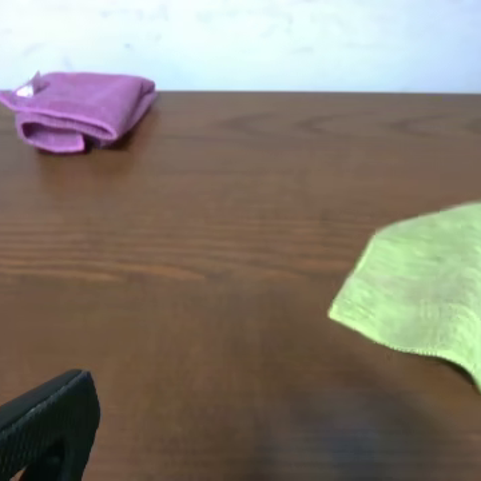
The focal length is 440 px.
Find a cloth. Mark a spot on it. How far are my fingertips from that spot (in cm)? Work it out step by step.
Where the fingertips would meet: pixel (289, 394), depth ≈ 9.5 cm
Cloth: pixel (71, 107), depth ≈ 43.6 cm
Ahead = object depth − fingertip depth = 43.6 − 9.5 = 34.1 cm
Right of the fingertips ≈ -22.4 cm
Down from the fingertips ≈ -16.9 cm
Straight-line distance = √(ahead² + right² + down²) = √(34.1² + (-22.4)² + (-16.9)²) = 44.2 cm
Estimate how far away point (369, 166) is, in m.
0.451
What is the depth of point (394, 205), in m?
0.400
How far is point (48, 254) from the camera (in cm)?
33.8
